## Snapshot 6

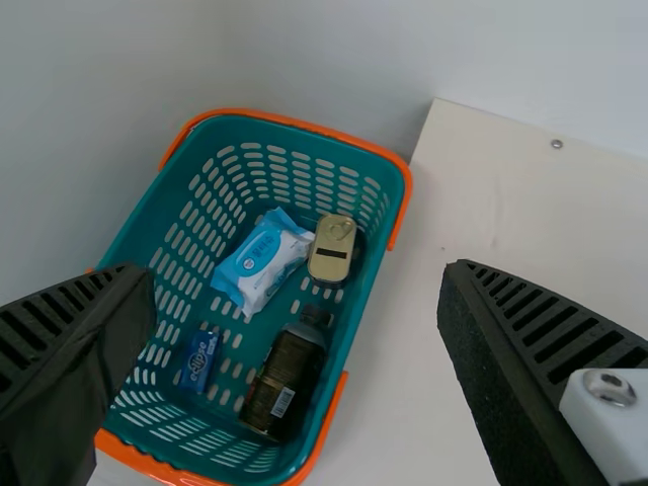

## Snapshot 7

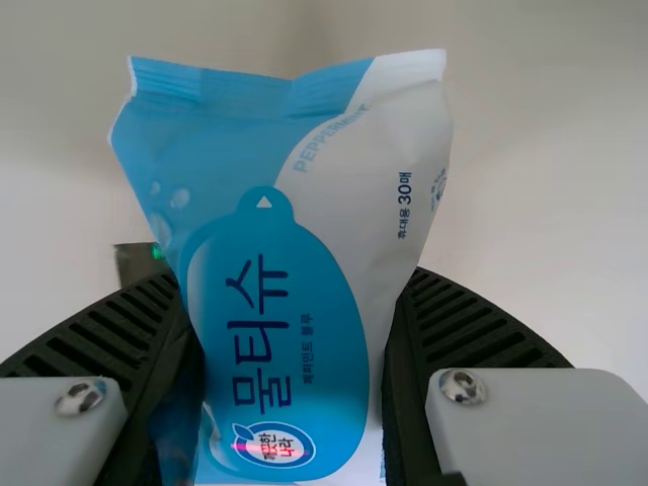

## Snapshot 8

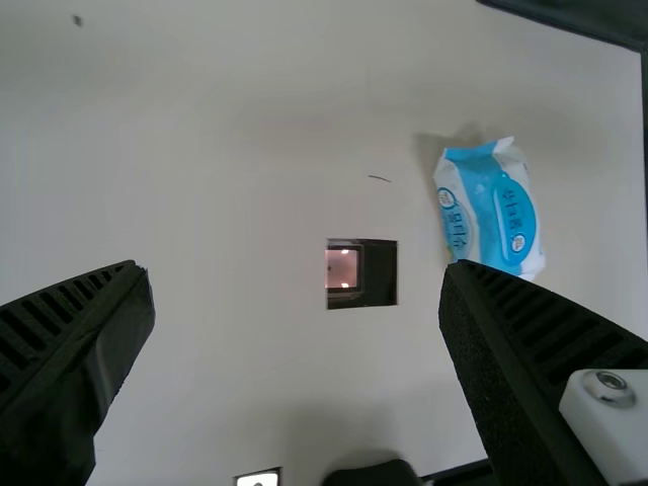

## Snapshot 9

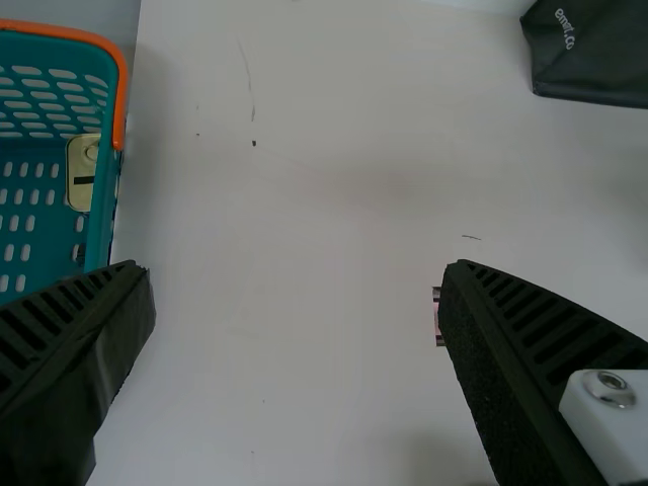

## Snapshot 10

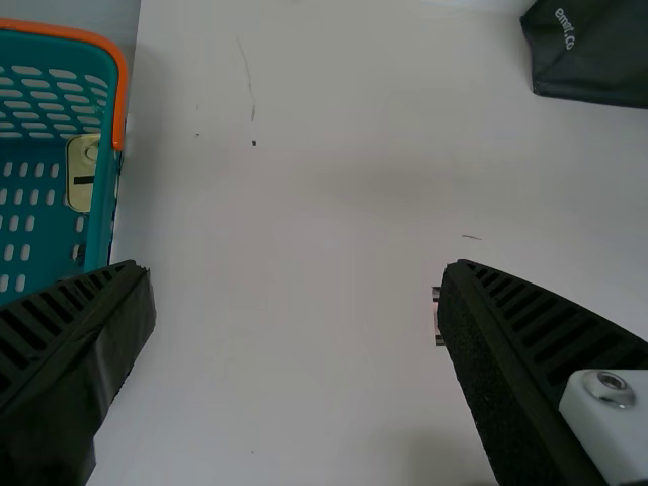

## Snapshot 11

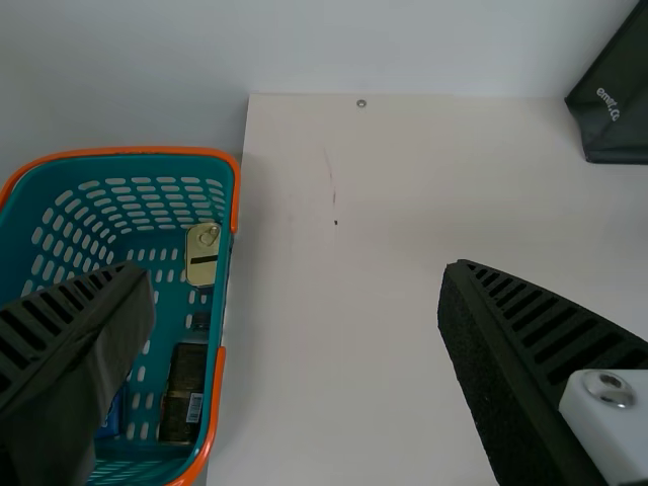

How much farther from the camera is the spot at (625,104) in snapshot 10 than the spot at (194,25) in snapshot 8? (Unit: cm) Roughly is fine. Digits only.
21

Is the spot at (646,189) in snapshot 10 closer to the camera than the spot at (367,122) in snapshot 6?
yes

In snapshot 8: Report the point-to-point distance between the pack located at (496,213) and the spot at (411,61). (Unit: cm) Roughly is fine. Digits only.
17

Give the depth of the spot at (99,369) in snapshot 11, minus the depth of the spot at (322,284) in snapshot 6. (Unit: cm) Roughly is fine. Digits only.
-48

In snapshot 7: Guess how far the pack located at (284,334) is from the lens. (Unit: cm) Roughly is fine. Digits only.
9

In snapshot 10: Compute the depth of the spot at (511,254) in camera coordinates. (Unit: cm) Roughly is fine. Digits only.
44

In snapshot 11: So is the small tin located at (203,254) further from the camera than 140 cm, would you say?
no

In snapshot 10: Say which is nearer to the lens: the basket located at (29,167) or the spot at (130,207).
spot at (130,207)

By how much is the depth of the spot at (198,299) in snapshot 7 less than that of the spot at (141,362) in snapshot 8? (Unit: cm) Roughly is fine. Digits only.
20

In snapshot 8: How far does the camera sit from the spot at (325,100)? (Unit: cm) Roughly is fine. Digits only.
35

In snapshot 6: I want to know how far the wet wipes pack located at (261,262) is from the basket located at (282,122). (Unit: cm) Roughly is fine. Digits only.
19

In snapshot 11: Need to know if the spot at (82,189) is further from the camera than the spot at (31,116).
no

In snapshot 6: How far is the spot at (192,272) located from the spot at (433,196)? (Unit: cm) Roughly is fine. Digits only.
33

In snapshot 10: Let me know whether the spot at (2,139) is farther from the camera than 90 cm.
no

